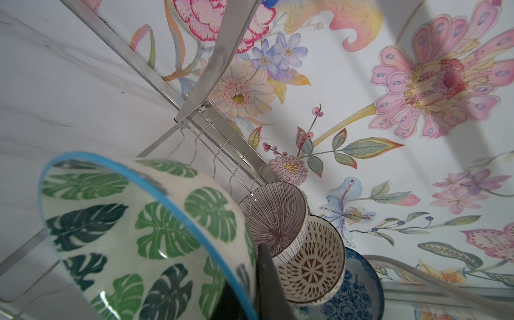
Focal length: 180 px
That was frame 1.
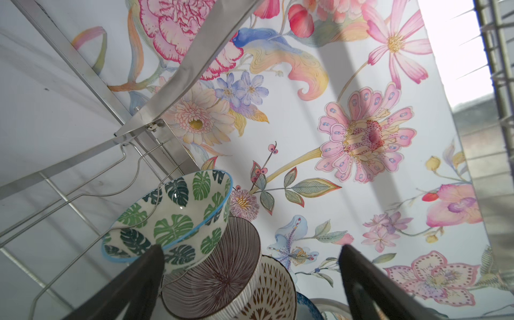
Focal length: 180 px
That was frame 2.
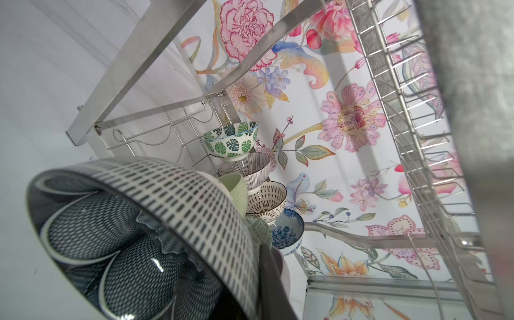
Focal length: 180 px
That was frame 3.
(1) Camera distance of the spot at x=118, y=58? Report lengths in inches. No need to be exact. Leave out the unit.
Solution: 6
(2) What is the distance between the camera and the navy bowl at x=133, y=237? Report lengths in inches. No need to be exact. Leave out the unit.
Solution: 5
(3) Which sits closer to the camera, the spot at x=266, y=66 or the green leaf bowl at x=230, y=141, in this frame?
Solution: green leaf bowl at x=230, y=141
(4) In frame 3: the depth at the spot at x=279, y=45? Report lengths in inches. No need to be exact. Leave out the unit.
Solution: 16
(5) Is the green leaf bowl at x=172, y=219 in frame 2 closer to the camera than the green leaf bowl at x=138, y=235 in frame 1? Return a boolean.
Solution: false
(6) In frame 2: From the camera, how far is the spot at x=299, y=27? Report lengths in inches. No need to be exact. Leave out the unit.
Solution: 9
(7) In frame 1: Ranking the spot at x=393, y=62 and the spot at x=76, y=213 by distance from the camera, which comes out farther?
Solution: spot at x=393, y=62
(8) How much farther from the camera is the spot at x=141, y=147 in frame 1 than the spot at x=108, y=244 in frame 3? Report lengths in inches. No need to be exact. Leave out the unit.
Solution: 5
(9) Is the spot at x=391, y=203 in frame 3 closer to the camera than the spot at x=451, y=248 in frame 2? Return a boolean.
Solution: false
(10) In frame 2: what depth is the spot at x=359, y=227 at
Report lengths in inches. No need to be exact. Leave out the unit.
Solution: 14
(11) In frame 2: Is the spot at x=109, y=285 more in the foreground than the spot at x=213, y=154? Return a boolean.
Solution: true
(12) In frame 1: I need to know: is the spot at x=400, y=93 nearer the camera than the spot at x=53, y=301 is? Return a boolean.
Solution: false
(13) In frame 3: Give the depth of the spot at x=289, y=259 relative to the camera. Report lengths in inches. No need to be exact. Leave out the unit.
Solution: 22
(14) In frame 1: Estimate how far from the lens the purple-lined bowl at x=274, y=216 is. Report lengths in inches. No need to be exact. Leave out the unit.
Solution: 10
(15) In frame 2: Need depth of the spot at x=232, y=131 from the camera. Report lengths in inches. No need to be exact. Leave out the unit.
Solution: 12
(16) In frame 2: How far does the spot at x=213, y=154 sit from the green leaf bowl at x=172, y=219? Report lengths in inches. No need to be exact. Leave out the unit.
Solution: 5
